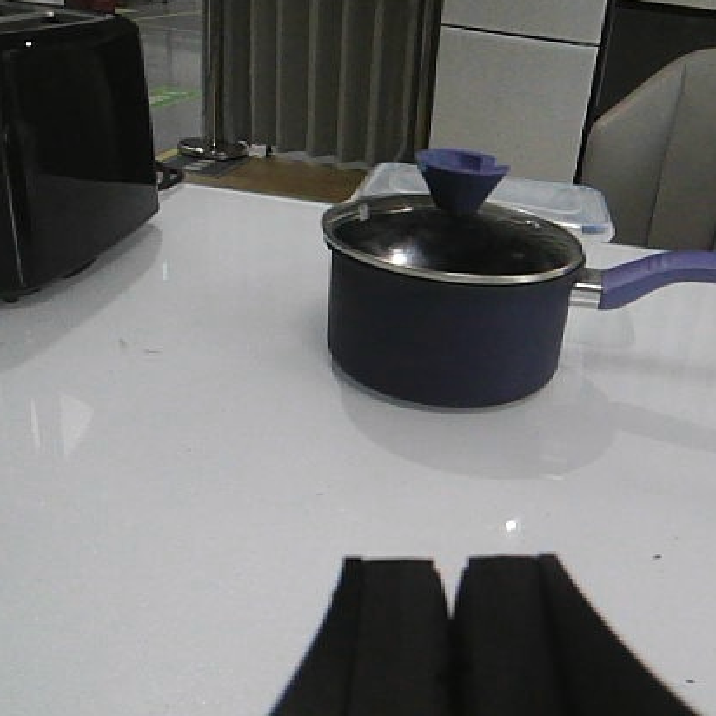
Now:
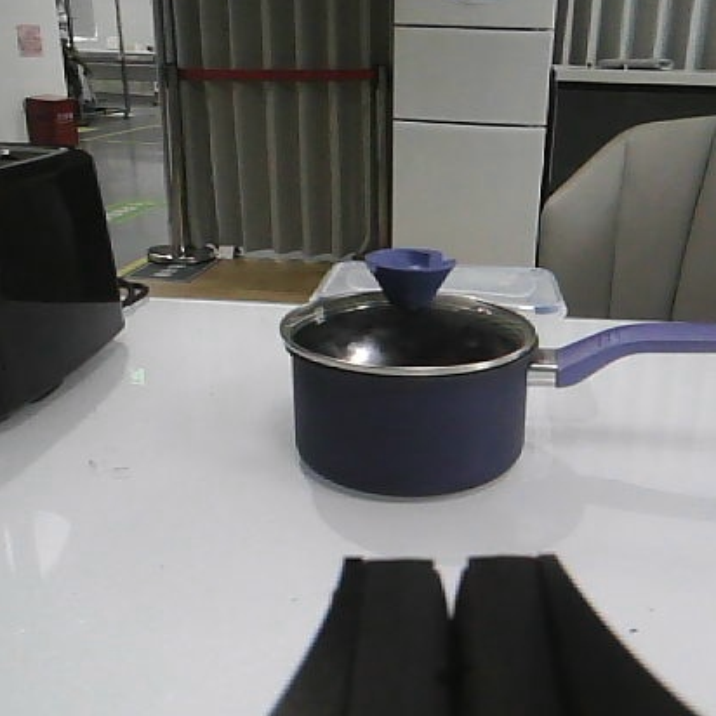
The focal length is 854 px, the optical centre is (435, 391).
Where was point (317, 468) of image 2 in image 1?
[348, 369]
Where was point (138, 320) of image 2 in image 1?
[172, 205]
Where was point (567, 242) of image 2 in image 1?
[612, 166]
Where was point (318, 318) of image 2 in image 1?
[362, 216]
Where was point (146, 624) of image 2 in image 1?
[172, 504]
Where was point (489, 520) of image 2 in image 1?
[517, 436]
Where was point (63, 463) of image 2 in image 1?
[93, 340]
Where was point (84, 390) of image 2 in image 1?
[116, 270]
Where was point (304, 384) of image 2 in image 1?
[342, 283]
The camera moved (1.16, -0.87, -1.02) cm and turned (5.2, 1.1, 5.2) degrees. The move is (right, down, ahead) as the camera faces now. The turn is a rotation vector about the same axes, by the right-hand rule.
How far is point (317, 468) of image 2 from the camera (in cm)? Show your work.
Same point in image 1: (348, 369)
Lens distortion: small
With the camera's turn undone = (348, 369) rotated by (-5.2, -1.1, -5.2) degrees = (333, 455)
Parallax in x = 333 - 317 = 16 px
Pixels from centre = 333 - 435 = -102 px
Depth = (focal length * move right - pixels from centre * move ahead) / parallax = (854 * 1.16 - (-102) * (-1.02)) / 16 = (990.64 - 104.04) / 16 = 886.6 / 16 = 55.4 cm
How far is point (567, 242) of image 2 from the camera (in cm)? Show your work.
Same point in image 1: (612, 166)
Lens distortion: small
With the camera's turn undone = (612, 166) rotated by (-5.2, -1.1, -5.2) degrees = (574, 234)
Parallax in y = 234 - 242 = -8 px, too small to triangulate
Depth by eye: about 162.5 cm
